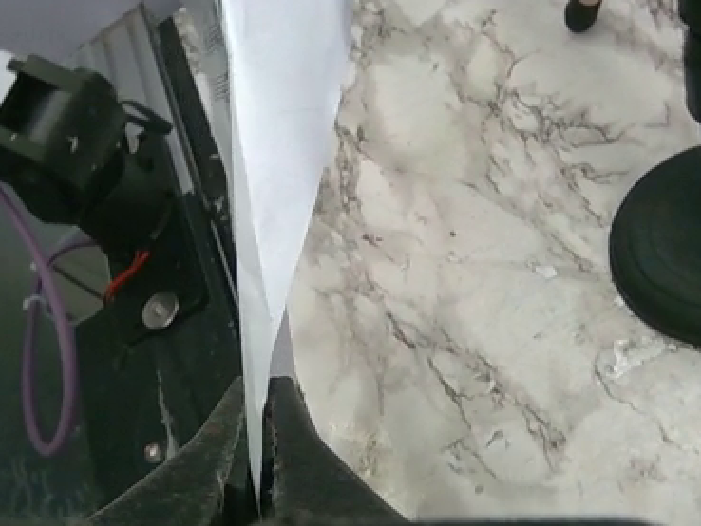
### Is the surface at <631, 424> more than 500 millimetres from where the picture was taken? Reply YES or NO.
NO.

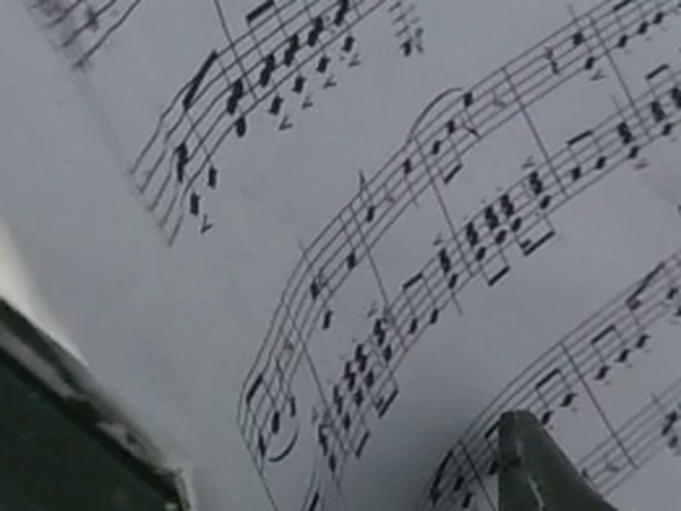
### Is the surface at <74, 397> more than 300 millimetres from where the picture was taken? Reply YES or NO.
YES.

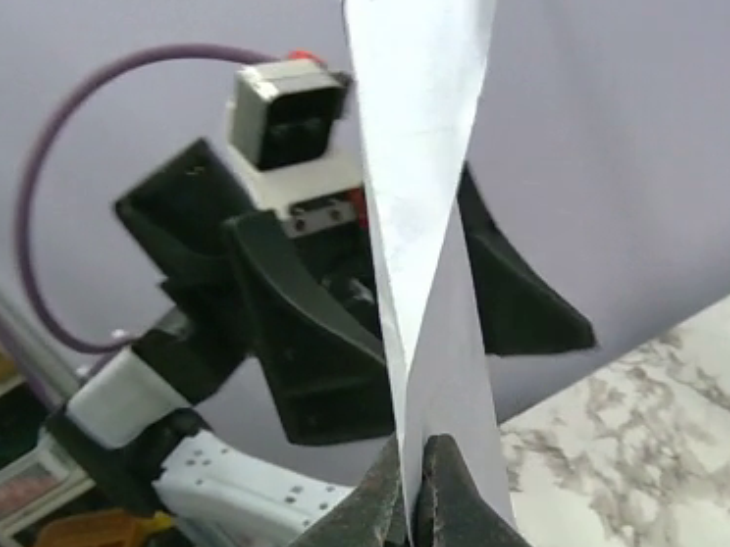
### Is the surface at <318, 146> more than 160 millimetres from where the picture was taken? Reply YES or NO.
YES.

